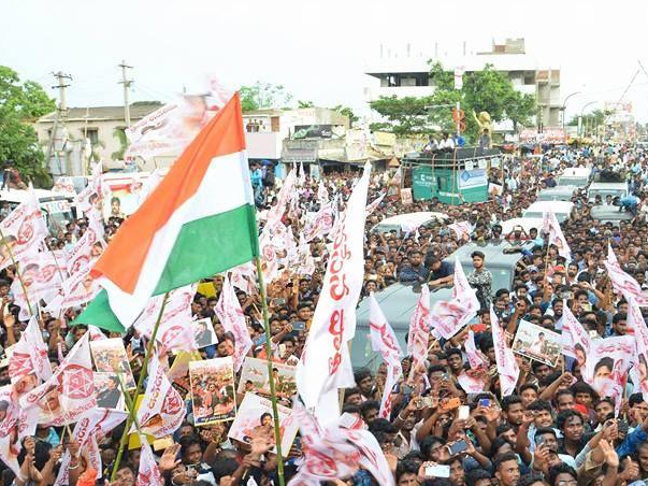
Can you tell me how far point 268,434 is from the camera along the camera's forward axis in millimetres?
5821

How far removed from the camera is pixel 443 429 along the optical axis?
20.5 feet

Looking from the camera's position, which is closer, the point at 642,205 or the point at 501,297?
the point at 501,297

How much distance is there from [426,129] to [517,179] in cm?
1399

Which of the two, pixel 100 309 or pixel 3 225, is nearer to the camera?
pixel 100 309

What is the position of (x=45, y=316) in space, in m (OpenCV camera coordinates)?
(-3.85, 1.02, 11.98)

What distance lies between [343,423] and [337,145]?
126 feet

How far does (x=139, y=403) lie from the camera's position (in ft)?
21.5

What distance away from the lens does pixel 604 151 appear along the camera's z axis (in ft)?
257

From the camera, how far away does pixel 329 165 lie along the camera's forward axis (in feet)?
142

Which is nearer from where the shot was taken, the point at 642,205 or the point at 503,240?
the point at 503,240

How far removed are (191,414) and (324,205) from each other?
31.0 feet

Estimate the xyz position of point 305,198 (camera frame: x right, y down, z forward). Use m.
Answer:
(-0.68, -1.71, 32.49)

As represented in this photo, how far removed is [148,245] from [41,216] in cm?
626

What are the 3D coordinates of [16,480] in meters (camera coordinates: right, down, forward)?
(-2.12, 1.64, 5.97)

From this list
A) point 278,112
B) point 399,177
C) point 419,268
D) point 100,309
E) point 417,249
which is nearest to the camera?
point 100,309

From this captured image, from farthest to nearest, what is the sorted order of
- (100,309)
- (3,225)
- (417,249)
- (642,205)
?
(642,205), (417,249), (3,225), (100,309)

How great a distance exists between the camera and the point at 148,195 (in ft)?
15.6

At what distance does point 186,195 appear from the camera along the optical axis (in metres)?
4.67

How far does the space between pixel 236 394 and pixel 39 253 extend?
400 cm

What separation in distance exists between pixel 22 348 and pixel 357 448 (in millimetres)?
3766

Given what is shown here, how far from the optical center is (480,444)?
6.07 m

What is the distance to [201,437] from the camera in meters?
6.85
